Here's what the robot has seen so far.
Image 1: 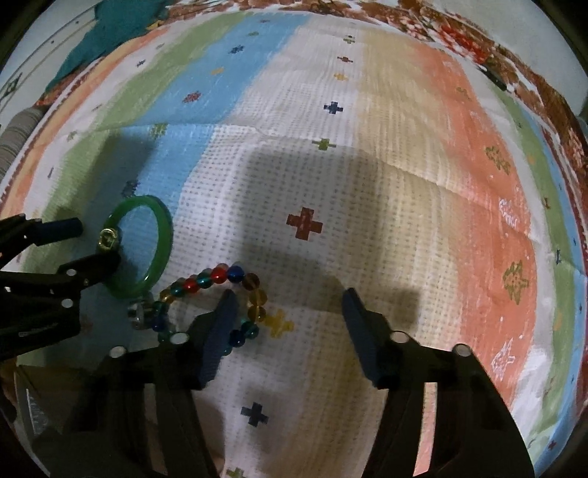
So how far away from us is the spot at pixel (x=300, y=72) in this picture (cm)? Approximately 18.8cm.
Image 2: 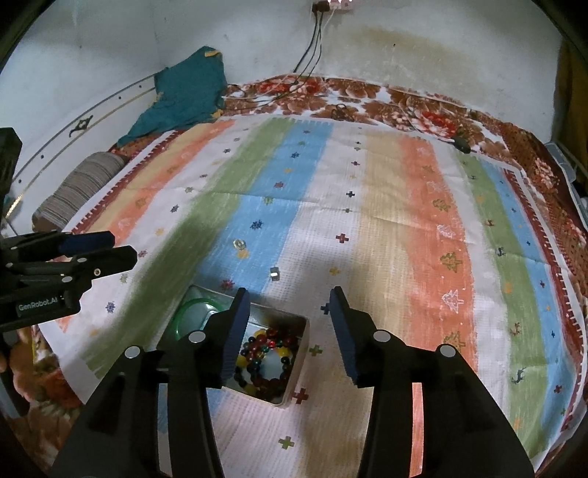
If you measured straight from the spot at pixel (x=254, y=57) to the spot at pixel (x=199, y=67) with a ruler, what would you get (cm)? Approximately 27.9cm.
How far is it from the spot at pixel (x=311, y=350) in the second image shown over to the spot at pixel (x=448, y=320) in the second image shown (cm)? Approximately 19.5cm.
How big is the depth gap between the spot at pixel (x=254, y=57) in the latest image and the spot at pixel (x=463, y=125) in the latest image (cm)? Approximately 21.0cm.
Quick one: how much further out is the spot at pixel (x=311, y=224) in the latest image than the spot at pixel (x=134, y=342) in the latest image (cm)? Approximately 12.6cm.
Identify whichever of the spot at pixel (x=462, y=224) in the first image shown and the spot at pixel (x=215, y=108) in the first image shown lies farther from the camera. The spot at pixel (x=215, y=108) in the first image shown.
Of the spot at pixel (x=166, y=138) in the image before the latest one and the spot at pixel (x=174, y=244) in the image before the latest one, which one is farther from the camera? The spot at pixel (x=166, y=138) in the image before the latest one.
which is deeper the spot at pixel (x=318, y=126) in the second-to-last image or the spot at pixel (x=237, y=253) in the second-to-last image The spot at pixel (x=318, y=126) in the second-to-last image.
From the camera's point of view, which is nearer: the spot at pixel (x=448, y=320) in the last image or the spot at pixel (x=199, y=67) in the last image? The spot at pixel (x=448, y=320) in the last image.
